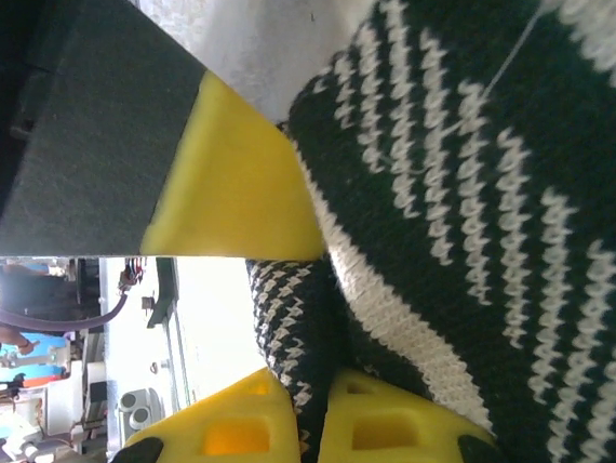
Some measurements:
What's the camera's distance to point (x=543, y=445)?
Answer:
Approx. 6.3 centimetres
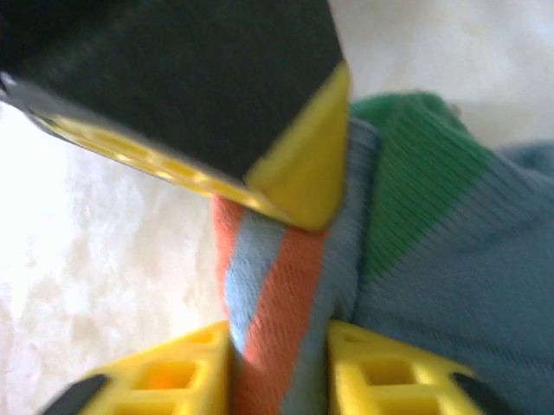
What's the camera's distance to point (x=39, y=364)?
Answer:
Approx. 14.6 centimetres
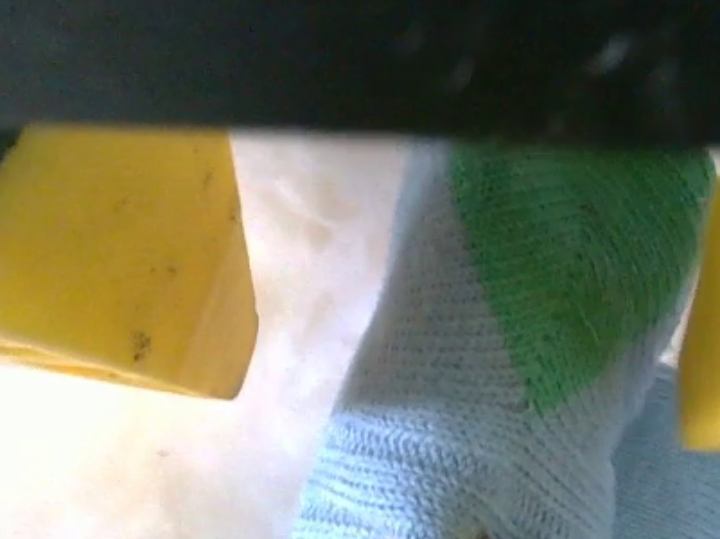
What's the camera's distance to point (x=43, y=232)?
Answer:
Approx. 6.5 centimetres
